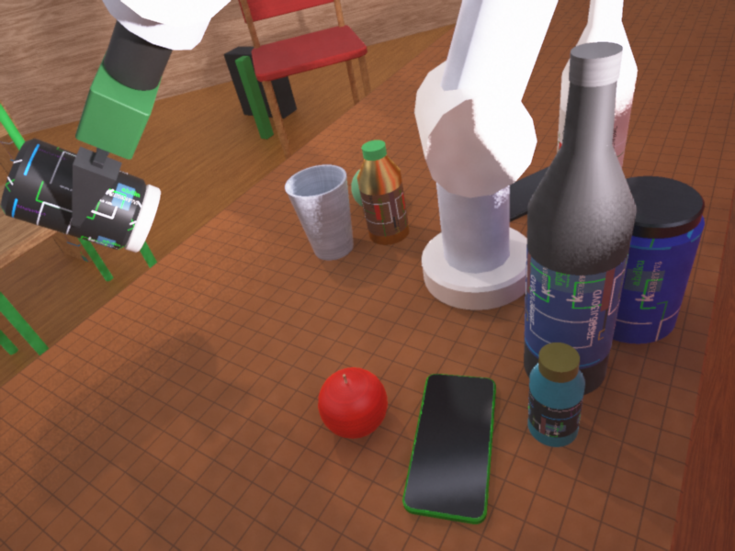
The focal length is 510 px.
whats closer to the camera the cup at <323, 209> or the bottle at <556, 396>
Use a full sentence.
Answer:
Comparing how far the cup at <323, 209> and the bottle at <556, 396> are from the camera, the nearer is the bottle.
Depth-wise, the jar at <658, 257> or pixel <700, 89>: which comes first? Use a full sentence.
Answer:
Measured from the camera, the closer of the jar at <658, 257> and pixel <700, 89> is the jar at <658, 257>.
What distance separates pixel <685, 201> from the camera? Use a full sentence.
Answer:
From the viewpoint of this photo, pixel <685, 201> is 43.6 centimeters away.
